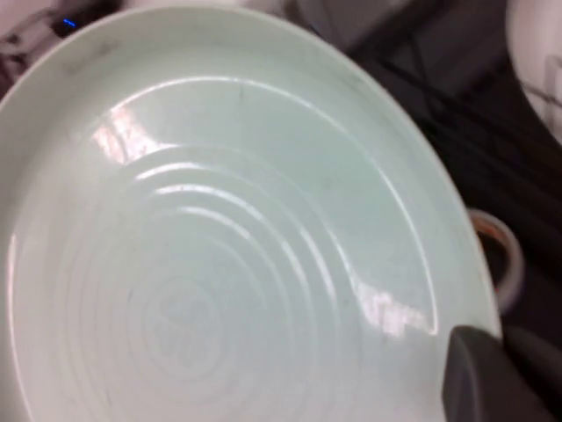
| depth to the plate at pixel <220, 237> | 7 in |
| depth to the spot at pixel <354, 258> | 6 in |
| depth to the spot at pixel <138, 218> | 7 in |
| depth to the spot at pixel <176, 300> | 7 in |
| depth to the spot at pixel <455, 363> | 4 in |
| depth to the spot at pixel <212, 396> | 6 in |
